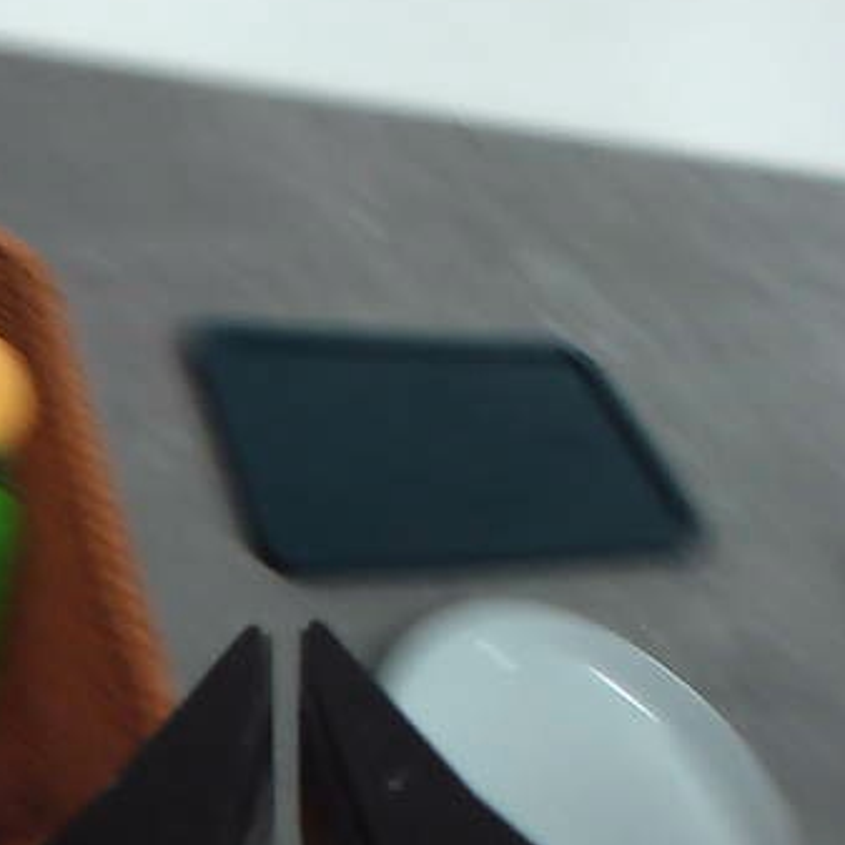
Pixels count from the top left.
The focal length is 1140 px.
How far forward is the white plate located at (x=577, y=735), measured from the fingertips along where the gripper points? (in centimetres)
The axial distance from the jaws to the white plate is 29.7 centimetres.
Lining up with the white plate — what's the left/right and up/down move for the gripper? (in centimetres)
For the TCP to aim directly at the white plate, the required in-plane correction is 12.2 centimetres to the right and 23.8 centimetres down.
